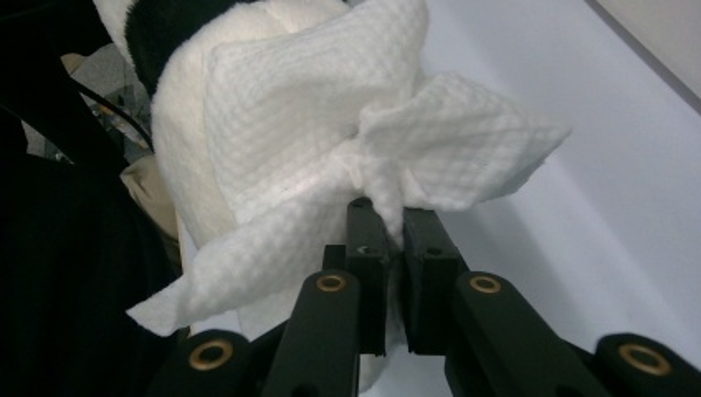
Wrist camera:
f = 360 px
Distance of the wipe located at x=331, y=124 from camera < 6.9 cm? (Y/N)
N

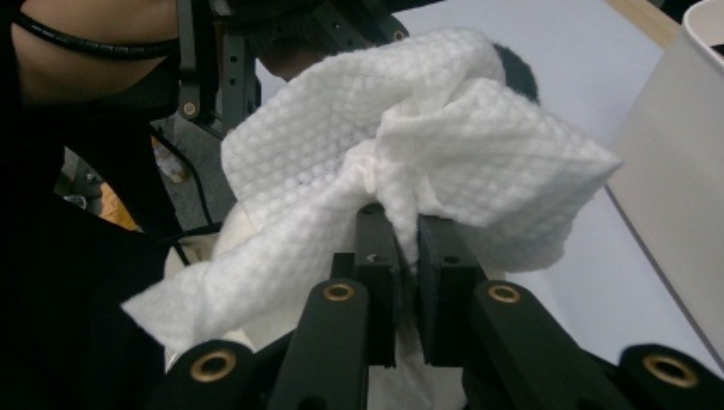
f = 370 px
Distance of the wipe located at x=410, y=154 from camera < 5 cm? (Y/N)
N

